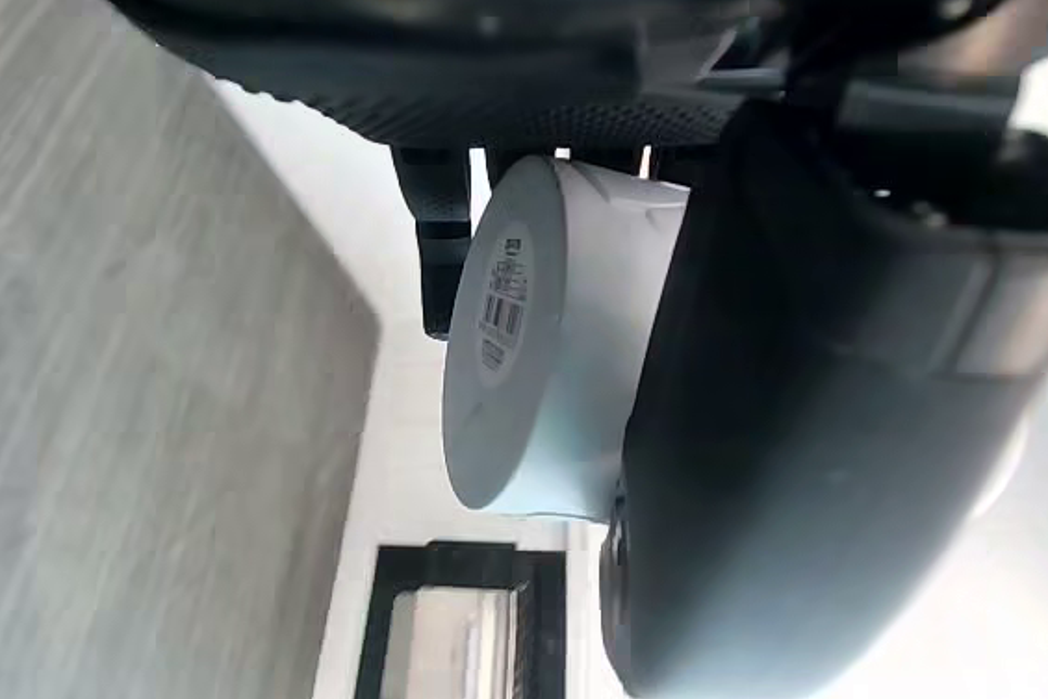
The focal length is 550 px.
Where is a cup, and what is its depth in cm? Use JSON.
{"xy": [551, 358], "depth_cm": 7.5}
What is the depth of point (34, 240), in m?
0.903
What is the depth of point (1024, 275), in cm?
4.0
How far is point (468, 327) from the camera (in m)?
0.105
